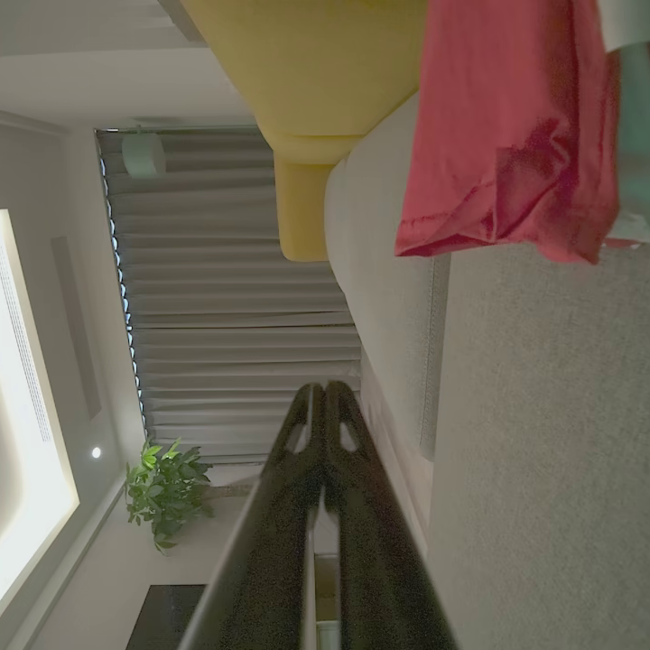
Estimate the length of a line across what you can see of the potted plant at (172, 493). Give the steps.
True size ≈ 67.2 cm
Edges: (140, 454), (193, 519)
Size in the image = sqrt((193 - 140)^2 + (519 - 454)^2) = 84 px
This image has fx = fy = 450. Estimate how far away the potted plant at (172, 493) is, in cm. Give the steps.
Distance from the camera = focal length * true size / size in the image = 450 * 67.2 / 84 = 360.0 cm
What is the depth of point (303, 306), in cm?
379.4
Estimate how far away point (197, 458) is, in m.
3.475
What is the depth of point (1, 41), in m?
1.507
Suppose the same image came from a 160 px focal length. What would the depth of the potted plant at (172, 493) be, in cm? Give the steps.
Distance from the camera = focal length * true size / size in the image = 160 * 67.2 / 84 = 128.0 cm
